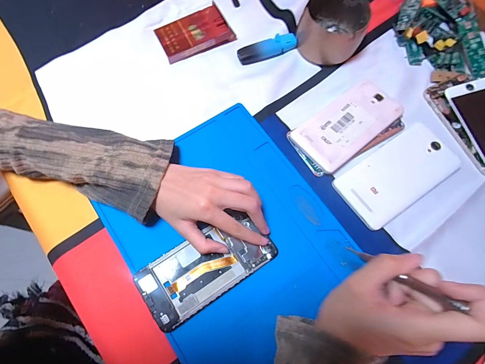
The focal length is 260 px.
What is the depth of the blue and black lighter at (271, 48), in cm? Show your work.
Edge pixels: (238, 59), (296, 38)
Actual span parallel to the image plane ≈ 8.8 cm
Span in the image = √((296 - 238)² + (59 - 38)²) = 62 px
Distance = focal length · actual span / span in the image = 260 · 8.8 / 62 = 36.9 cm
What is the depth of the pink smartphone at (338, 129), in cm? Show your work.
Edge pixels: (304, 162), (387, 95)
Actual span parallel to the image plane ≈ 13.5 cm
Span in the image = √((387 - 304)² + (162 - 95)²) = 107 px
Distance = focal length · actual span / span in the image = 260 · 13.5 / 107 = 32.8 cm
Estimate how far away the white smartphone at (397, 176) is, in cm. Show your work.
Edge pixels: (352, 209), (440, 141)
Actual span parallel to the image plane ≈ 13.6 cm
Span in the image = √((440 - 352)² + (209 - 141)²) = 111 px
Distance = focal length · actual span / span in the image = 260 · 13.6 / 111 = 31.9 cm
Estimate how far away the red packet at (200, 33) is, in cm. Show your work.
Edge pixels: (162, 48), (225, 20)
Actual span parallel to the image plane ≈ 9.9 cm
Span in the image = √((225 - 162)² + (48 - 20)²) = 69 px
Distance = focal length · actual span / span in the image = 260 · 9.9 / 69 = 37.3 cm
